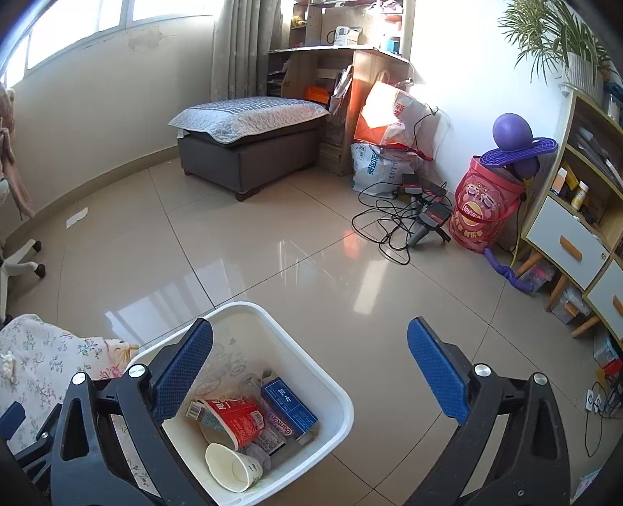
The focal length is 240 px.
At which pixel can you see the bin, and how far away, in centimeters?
(343, 401), 21.9 centimeters

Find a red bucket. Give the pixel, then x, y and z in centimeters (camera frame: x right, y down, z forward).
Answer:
[483,202], at (64.2, -19.3, 71.7)

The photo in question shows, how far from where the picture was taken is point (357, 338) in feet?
1.845

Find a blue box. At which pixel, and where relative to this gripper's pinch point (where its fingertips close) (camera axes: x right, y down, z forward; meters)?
[288,405], offset (-0.039, 0.210, 0.208)

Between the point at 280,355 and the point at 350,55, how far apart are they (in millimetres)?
1466

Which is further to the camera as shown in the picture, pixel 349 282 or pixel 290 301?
pixel 349 282

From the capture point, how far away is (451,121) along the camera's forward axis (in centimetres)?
86.5

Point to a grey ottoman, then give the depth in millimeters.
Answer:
[249,148], 847 millimeters

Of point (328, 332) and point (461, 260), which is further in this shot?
point (461, 260)

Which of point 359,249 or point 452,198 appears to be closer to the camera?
point 359,249

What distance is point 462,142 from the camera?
87.0 centimetres

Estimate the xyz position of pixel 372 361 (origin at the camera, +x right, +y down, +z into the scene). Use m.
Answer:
(0.143, 0.254, 0.517)

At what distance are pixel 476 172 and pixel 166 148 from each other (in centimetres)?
179.4

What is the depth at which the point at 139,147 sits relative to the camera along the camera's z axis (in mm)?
1184

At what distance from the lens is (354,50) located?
782 millimetres

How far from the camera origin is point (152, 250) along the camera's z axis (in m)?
0.729

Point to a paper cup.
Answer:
(230, 467)

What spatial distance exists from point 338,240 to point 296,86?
1.182m

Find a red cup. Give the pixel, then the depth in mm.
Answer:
[238,420], 305 mm

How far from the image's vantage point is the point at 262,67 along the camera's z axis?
1185mm

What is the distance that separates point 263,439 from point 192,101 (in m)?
1.807

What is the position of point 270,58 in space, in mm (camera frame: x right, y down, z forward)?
(-275, -1292, 1175)

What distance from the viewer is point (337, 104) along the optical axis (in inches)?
38.54
